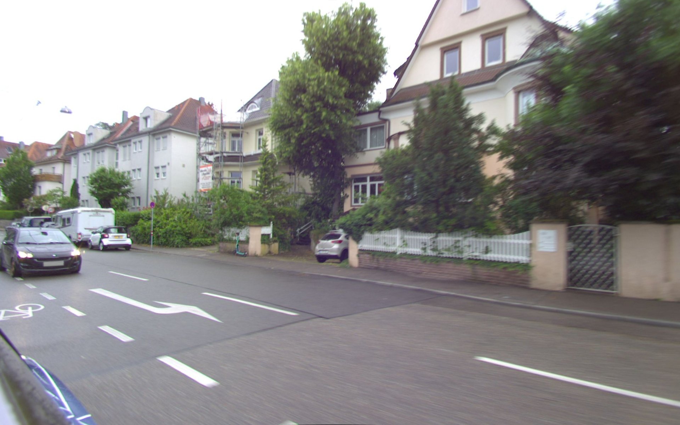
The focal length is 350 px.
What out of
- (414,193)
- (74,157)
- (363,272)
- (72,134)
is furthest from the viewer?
(72,134)

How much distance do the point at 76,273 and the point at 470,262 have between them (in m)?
12.4

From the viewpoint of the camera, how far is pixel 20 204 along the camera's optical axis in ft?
170

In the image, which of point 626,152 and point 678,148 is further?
point 626,152

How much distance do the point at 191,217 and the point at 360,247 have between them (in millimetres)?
17974

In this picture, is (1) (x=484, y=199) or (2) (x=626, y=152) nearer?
(2) (x=626, y=152)

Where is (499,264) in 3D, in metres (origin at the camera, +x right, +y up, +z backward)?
(4.63, -1.45, -9.92)

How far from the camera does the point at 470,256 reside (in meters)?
10.6

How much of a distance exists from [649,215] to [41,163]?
72045 millimetres

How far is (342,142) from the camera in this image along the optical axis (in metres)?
19.6

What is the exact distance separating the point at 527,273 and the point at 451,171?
341 centimetres

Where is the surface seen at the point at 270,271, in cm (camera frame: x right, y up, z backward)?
(-261, -237, -1438)

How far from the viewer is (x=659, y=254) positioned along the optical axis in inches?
310

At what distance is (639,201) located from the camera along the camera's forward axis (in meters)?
7.88

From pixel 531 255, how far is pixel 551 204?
3585mm

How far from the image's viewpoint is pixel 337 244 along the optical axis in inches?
634

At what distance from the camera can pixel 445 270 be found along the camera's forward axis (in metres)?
11.2

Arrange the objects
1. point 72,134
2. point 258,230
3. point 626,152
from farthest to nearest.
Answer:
point 72,134, point 258,230, point 626,152

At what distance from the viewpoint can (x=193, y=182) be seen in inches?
1405

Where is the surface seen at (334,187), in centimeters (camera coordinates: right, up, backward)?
(-4, 154, -2371)

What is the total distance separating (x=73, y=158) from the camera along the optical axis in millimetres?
46870

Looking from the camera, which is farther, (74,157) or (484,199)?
(74,157)

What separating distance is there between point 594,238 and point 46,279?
50.3 ft
